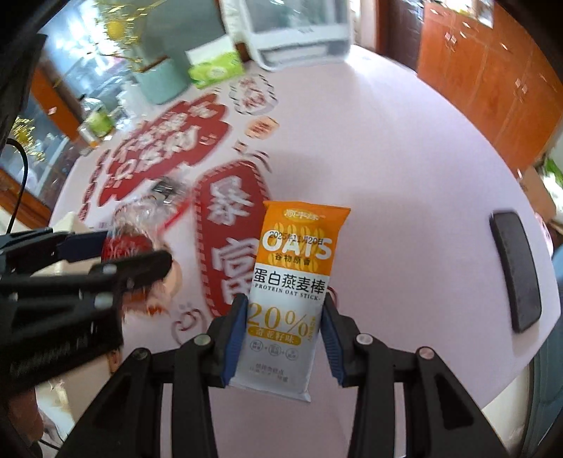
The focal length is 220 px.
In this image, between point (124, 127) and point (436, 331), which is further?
point (124, 127)

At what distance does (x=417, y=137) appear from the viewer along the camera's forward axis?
0.25 m

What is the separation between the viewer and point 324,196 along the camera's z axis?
23.0cm

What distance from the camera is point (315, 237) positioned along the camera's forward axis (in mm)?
114

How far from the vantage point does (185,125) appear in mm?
355

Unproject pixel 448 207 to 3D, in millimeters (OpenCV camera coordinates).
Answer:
(198, -42, 198)

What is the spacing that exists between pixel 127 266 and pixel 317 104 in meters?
0.36

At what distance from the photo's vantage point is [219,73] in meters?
0.40

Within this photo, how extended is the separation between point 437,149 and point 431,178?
0.225ft

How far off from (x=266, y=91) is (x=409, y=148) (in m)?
0.30

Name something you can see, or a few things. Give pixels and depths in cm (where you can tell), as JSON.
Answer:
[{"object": "black phone", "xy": [515, 275]}, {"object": "orange-and-white oat stick packet", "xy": [291, 282], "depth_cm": 11.1}]

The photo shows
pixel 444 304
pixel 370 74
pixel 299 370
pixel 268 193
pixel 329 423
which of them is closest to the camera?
pixel 299 370

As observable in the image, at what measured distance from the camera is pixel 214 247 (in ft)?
0.75

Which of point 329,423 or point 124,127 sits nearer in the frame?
point 329,423

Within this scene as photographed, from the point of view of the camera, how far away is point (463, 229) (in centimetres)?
18.4

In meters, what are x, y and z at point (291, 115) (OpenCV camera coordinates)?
(0.015, -0.205, 0.304)

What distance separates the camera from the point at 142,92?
1.333 ft

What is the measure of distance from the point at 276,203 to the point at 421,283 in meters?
0.16
